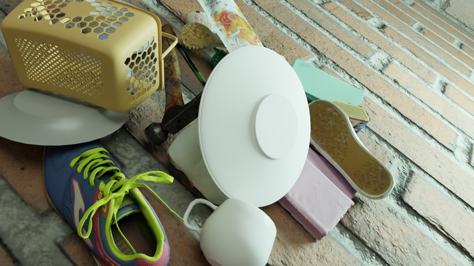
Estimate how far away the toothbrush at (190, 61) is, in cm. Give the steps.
Opposite edges: (177, 43), (205, 84)
True span parallel to the image plane ≈ 10.3 cm
Apparent span = √((205 − 177)² + (84 − 43)²) = 50 px
Focal length ≈ 340 px
Depth = focal length × true span ÷ apparent span = 340 × 10.3 ÷ 50 = 70.0 cm
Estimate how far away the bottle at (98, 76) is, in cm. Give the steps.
Opposite edges: (89, 72), (134, 72)
True span parallel to the image plane ≈ 7.5 cm
Apparent span = 134 − 89 = 45 px
Depth = focal length × true span ÷ apparent span = 340 × 7.5 ÷ 45 = 56.7 cm
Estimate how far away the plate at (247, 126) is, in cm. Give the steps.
Opposite edges: (255, 46), (256, 206)
True span parallel to the image plane ≈ 22.5 cm
Apparent span = √((256 − 255)² + (206 − 46)²) = 160 px
Depth = focal length × true span ÷ apparent span = 340 × 22.5 ÷ 160 = 47.8 cm
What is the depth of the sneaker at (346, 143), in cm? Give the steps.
Opposite edges: (309, 103), (381, 198)
True span parallel to the image plane ≈ 23.2 cm
Apparent span = √((381 − 309)² + (198 − 103)²) = 119 px
Depth = focal length × true span ÷ apparent span = 340 × 23.2 ÷ 119 = 66.3 cm
